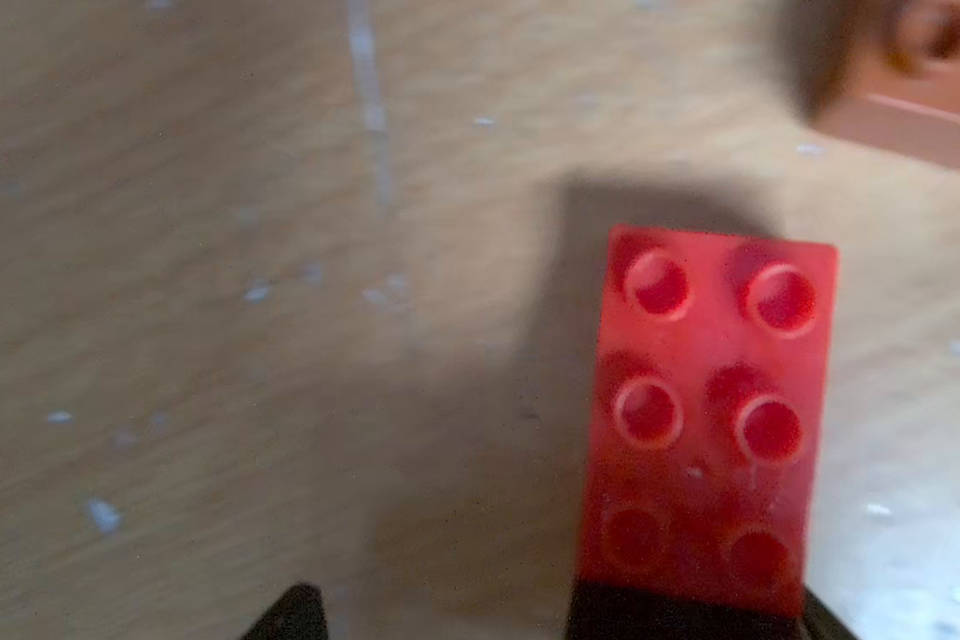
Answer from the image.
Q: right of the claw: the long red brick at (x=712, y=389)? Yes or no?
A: yes
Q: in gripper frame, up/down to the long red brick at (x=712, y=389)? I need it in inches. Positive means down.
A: -1.6
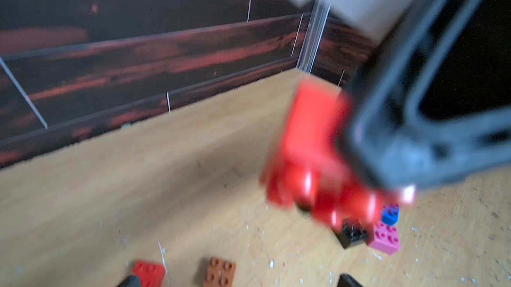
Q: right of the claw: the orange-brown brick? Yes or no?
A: no
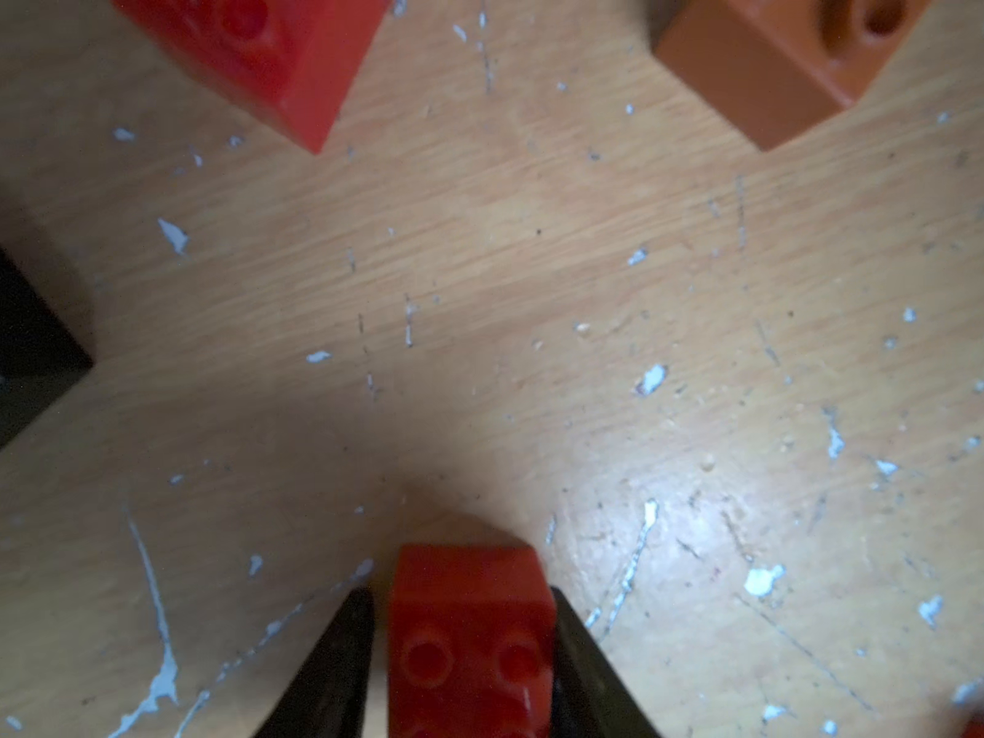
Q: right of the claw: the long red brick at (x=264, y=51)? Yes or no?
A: no
